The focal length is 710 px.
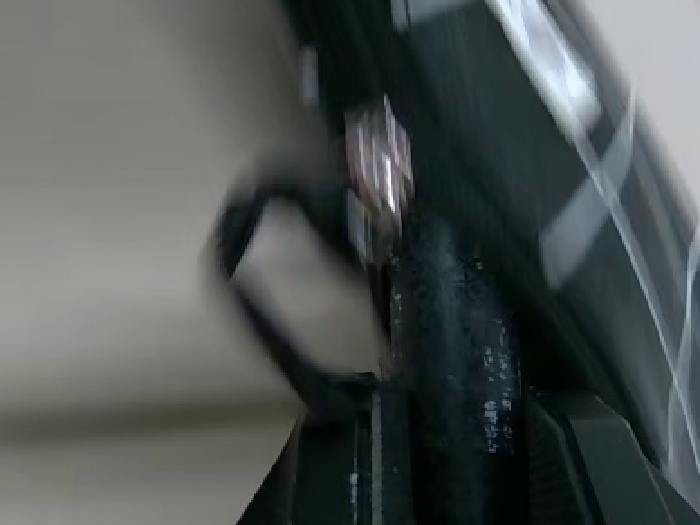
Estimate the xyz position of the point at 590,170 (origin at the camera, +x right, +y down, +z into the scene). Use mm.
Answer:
(39, -15, 114)

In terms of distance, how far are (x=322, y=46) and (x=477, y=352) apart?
2.06 inches

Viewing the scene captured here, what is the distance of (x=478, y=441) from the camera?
81 mm

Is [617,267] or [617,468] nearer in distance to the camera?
[617,468]

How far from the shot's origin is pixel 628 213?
124 mm

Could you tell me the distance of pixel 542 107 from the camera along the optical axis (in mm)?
111

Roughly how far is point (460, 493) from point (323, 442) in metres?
0.017

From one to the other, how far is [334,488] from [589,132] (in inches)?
3.11

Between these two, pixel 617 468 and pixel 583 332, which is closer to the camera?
pixel 617 468

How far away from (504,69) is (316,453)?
67 millimetres

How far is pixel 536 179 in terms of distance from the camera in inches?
4.08

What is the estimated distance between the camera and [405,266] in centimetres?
9.6

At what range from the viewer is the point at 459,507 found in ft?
0.251

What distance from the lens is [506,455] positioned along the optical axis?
0.080 m

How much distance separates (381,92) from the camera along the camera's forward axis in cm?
10.3

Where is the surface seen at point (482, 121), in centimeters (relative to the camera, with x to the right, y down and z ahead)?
(1.9, -2.0, 10.2)

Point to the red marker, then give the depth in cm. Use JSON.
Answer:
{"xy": [462, 491], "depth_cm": 7.8}

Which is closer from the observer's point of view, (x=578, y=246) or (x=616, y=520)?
(x=616, y=520)
